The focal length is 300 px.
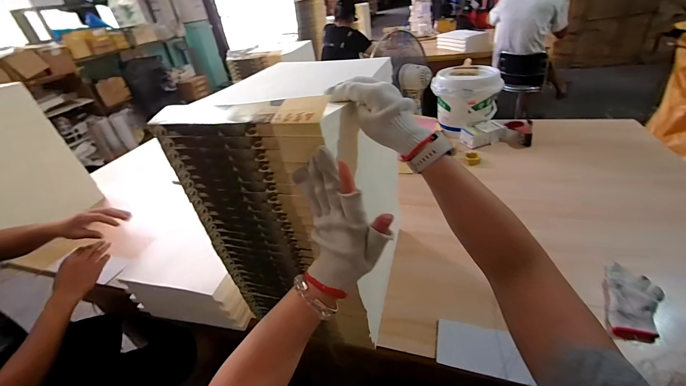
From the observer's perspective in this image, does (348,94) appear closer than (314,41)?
Yes

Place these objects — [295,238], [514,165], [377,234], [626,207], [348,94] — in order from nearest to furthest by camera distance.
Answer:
[377,234]
[348,94]
[295,238]
[626,207]
[514,165]

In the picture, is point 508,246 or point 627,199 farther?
point 627,199

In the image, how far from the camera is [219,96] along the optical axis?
1.607 ft

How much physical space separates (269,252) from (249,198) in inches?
4.02

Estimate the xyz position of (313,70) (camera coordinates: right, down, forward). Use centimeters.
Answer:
(-5.4, -22.4, 54.4)

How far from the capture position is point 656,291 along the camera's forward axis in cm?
61.6

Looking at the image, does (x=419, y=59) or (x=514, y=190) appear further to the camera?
(x=419, y=59)

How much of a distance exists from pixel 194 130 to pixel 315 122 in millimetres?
177

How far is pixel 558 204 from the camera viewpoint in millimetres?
1090

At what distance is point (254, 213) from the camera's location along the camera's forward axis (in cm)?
44.6

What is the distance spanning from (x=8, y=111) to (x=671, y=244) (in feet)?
6.068

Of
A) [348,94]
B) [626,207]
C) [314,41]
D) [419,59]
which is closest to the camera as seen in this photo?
[348,94]

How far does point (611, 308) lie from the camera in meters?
0.616

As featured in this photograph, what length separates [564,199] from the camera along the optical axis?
1.070 m

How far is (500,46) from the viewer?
7.394 feet

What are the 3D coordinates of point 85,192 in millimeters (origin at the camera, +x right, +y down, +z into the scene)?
(-974, -2, 1139)

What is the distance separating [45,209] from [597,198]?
186.1 cm

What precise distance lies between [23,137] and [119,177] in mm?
781

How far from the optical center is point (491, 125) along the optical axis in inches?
49.57

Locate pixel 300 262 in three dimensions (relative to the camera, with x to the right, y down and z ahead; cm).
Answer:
(-6.8, 11.0, 47.4)

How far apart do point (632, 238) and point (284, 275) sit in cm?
83.7

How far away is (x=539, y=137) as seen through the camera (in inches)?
45.05
